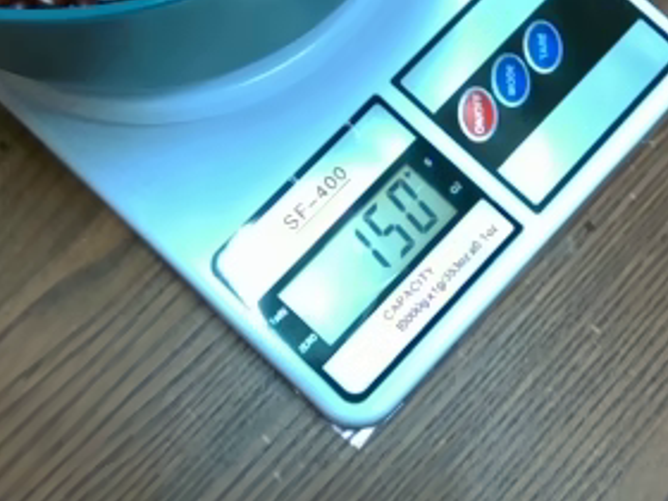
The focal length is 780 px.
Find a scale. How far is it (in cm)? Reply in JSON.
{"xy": [349, 182], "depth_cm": 21.4}
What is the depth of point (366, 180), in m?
0.215
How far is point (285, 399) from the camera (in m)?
0.220
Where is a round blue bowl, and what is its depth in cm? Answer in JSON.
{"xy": [163, 39], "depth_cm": 15.4}
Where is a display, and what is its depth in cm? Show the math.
Location: (375, 242)
Endpoints: (302, 318), (431, 184)
Size in the image = √((431 - 302)² + (318 - 184)²) = 186 px
Physical size ≈ 5.2 cm
Distance = focal length · physical size / size in the image = 780 · 5.2 / 186 = 21.8 cm
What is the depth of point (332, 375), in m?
0.205
